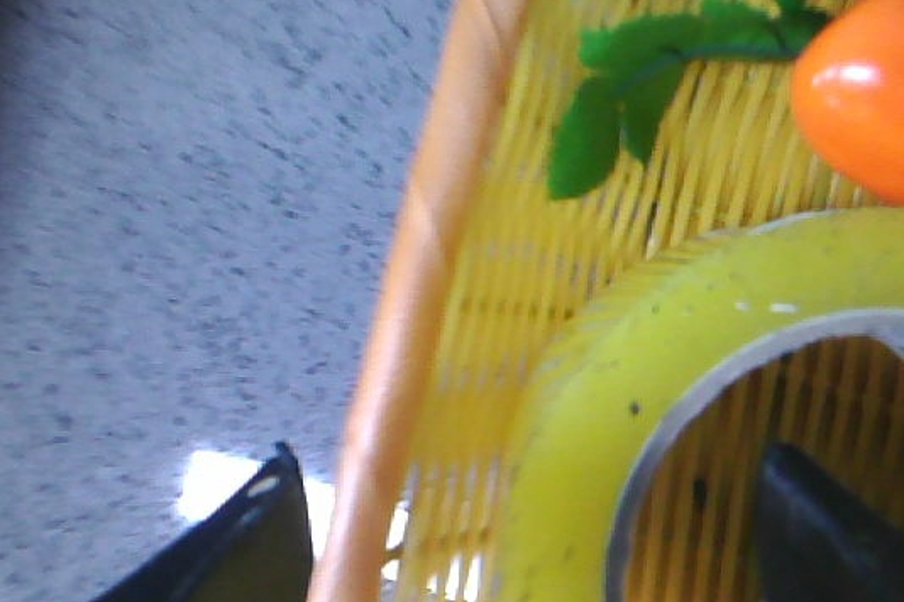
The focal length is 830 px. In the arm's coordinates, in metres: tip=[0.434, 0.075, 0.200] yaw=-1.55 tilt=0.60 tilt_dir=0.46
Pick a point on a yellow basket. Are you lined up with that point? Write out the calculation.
Yellow basket: pixel (498, 264)
Where the gripper would land if lowered vertically: (526, 510)
Gap right in the image ≈ -0.014 m
Gap up in the image ≈ 0.042 m
Image right, in the arm's axes = (cos(yaw), sin(yaw)) = (cos(-1.55), sin(-1.55)) = (0.021, -1.000)
Image up, in the arm's axes = (-sin(yaw), cos(yaw)) = (1.000, 0.021)
Move = gap right × image right + gap up × image up = -0.014 × (0.021, -1.000) + 0.042 × (1.000, 0.021) = (0.042, 0.015) m
New position = tip + move = (0.434, 0.075) + (0.042, 0.015) = (0.476, 0.090) m
Length of the move = √(0.042² + 0.015²) = 0.045 m
Lined up (within 0.02 m)? 0.045 ≥ 0.02, so no
